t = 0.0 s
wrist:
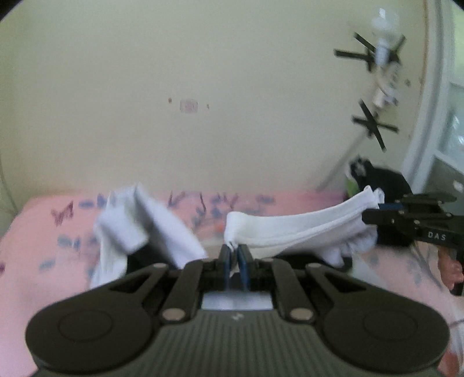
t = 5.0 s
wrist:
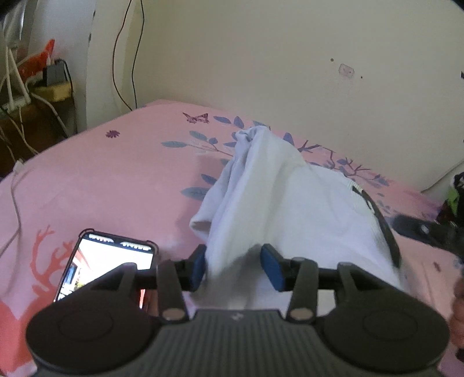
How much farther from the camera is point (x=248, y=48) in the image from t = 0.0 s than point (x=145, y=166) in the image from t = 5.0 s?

95 millimetres

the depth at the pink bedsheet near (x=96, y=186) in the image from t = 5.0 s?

214 millimetres

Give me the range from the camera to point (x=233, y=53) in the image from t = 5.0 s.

443 millimetres

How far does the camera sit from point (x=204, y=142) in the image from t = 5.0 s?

345 millimetres

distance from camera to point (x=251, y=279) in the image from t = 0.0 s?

96 millimetres

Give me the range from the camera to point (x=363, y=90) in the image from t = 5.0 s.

403 millimetres

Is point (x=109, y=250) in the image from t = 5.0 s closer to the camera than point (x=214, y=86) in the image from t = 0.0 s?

Yes

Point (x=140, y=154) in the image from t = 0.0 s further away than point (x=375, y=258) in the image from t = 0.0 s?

Yes

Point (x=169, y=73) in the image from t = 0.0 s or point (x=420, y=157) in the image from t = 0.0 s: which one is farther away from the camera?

Point (x=420, y=157) in the image from t = 0.0 s

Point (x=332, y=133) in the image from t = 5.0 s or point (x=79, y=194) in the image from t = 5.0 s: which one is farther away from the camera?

Point (x=332, y=133) in the image from t = 5.0 s

